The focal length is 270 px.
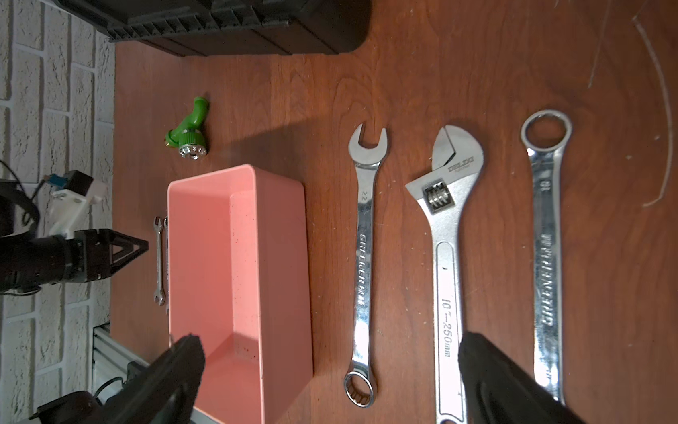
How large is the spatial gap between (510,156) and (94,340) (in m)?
0.91

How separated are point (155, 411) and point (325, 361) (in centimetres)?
25.2

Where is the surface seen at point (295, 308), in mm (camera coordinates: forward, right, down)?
(281, -45, 91)

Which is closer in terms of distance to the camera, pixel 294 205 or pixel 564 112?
pixel 564 112

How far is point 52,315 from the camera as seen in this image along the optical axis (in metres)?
0.60

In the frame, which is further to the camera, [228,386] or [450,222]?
[228,386]

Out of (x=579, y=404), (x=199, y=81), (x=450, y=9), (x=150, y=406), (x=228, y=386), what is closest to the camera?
(x=150, y=406)

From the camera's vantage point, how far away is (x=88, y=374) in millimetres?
652

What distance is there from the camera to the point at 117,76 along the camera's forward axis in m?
0.61

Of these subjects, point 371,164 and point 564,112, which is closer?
point 564,112

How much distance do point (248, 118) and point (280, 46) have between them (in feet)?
0.34

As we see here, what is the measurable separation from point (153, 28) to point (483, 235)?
1.316 ft

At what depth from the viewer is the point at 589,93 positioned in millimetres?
183

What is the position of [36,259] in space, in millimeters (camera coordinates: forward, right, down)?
(339, -381, 56)

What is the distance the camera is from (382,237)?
26.4 centimetres

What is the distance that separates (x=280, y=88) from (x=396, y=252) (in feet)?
0.77

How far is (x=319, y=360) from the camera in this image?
306mm

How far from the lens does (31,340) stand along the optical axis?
22.52 inches

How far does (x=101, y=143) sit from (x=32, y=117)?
4.66 inches

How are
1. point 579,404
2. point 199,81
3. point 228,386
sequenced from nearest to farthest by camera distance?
point 579,404
point 228,386
point 199,81

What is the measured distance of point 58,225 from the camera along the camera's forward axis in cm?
38.9

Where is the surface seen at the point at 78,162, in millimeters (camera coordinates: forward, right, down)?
(611, -602, -107)

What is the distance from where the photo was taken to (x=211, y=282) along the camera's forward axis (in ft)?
1.17
